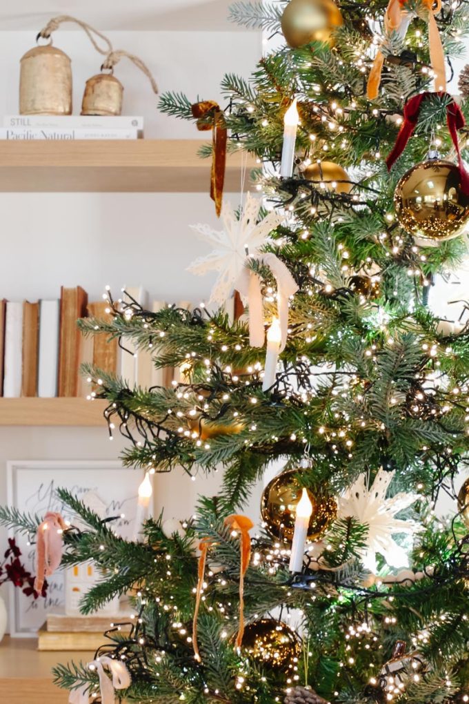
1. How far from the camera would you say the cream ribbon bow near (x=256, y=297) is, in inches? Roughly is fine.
Approx. 56 inches
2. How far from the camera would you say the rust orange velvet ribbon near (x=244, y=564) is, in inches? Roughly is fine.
Approx. 55 inches
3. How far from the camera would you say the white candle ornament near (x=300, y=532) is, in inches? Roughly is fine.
Approx. 54 inches
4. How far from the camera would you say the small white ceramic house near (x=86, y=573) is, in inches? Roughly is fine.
Approx. 94 inches
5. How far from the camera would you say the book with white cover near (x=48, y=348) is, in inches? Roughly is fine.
Approx. 95 inches
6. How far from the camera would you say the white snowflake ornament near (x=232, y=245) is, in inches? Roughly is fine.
Approx. 58 inches
